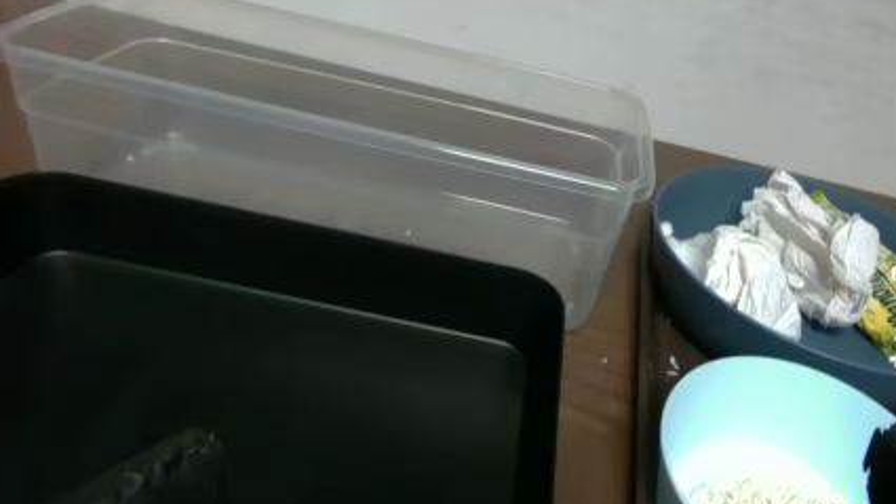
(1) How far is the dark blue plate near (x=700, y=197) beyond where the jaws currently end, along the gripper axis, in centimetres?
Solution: approximately 34.5 cm
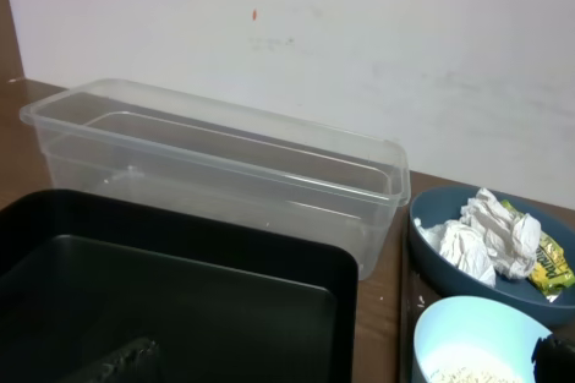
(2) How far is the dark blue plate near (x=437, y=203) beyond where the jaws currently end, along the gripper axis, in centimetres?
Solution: approximately 34.5 cm
